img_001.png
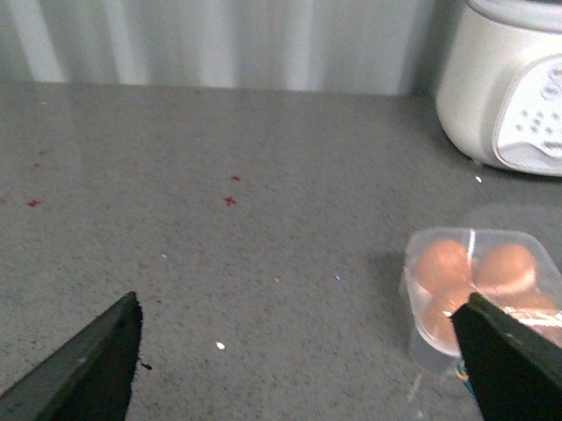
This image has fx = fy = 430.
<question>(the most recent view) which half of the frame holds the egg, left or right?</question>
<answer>Right.</answer>
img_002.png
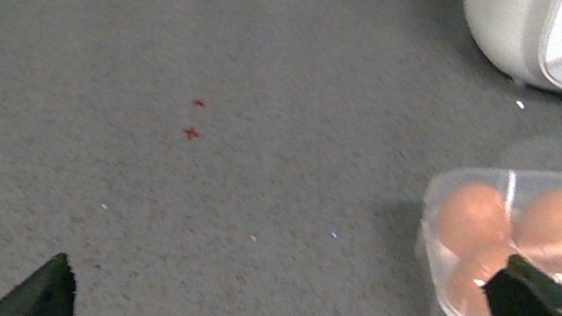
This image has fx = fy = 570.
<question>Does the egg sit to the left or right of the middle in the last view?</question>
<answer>Right.</answer>
